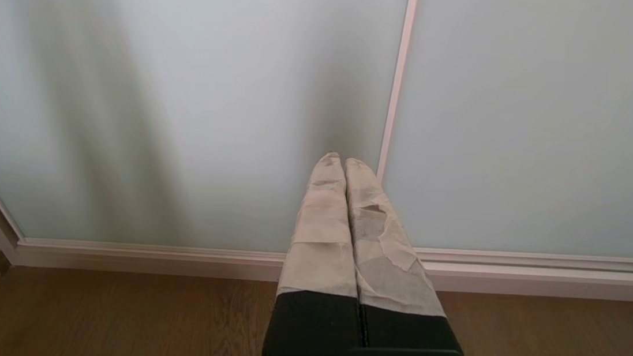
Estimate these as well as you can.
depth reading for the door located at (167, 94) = 60.4 centimeters
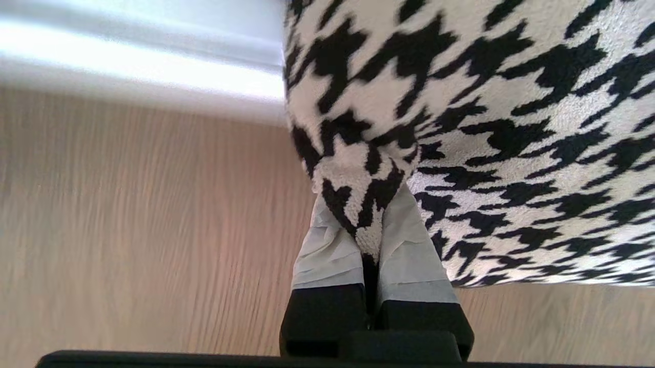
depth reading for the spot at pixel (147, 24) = 20.3 centimeters
